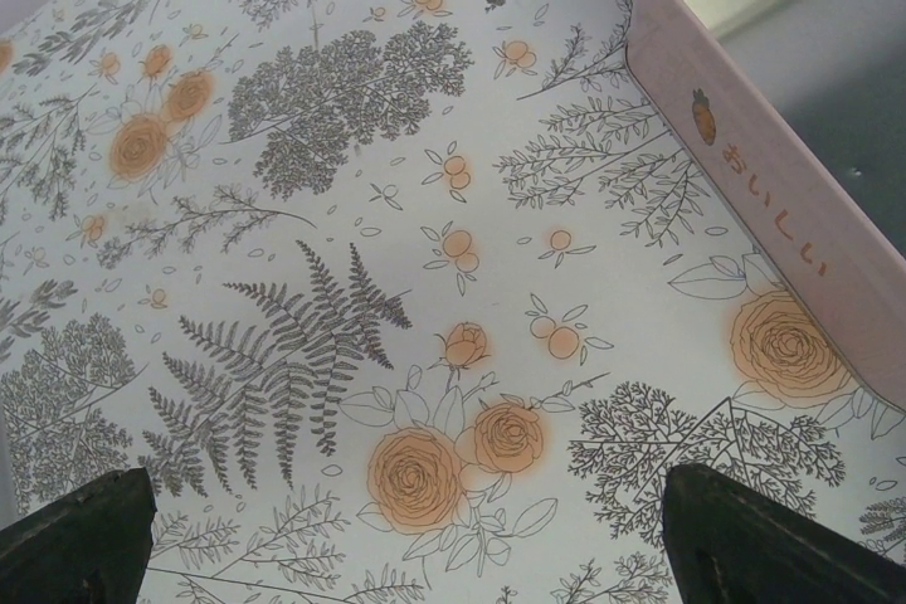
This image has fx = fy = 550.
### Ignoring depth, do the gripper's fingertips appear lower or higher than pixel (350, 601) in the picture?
higher

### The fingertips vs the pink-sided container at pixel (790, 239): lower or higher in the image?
lower

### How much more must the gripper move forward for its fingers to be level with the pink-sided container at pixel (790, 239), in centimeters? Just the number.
10

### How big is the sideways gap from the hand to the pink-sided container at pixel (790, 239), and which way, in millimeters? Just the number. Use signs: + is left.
-126

